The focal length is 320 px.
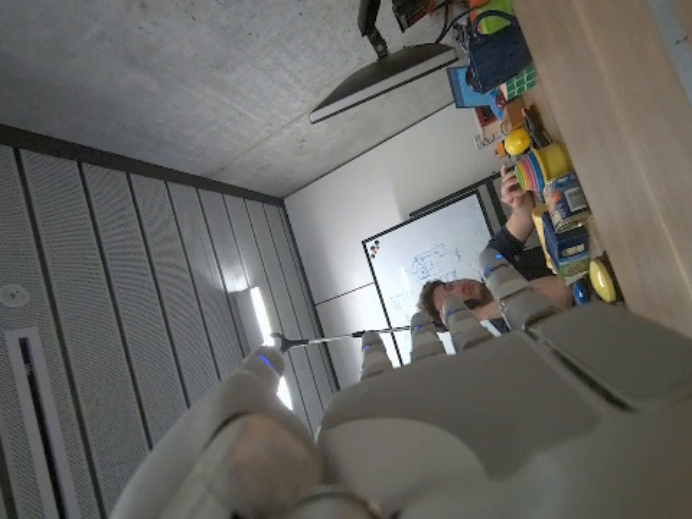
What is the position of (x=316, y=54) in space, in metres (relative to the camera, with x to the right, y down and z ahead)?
(-0.131, -0.845, 1.463)

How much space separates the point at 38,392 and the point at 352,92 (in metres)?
1.444

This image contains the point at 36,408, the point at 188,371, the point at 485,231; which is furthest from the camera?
the point at 485,231

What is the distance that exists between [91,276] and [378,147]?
2306 mm

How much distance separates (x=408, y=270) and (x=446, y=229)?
44.3 cm

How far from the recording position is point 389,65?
0.901 m

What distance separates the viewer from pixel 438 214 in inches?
107.10

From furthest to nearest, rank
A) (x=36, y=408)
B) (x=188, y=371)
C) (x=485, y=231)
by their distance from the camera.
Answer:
(x=485, y=231)
(x=188, y=371)
(x=36, y=408)

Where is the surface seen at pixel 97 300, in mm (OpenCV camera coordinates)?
(-1109, 170, 1440)

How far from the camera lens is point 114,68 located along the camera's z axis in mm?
1172

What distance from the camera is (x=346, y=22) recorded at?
1.359 metres

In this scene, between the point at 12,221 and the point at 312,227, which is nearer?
the point at 12,221

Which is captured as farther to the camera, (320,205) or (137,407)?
(320,205)

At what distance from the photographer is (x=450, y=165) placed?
8.956ft

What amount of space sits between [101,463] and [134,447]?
13.4 cm

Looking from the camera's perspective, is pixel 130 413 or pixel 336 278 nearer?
pixel 130 413

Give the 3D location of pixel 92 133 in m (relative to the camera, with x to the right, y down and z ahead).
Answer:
(-1.117, -0.511, 1.443)

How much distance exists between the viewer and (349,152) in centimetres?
270.8

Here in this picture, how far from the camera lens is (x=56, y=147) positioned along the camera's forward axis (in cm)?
146.2

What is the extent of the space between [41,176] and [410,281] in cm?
238.2

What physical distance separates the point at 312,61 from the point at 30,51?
976mm

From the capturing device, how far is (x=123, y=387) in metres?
1.433

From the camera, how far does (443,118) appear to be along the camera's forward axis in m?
2.759
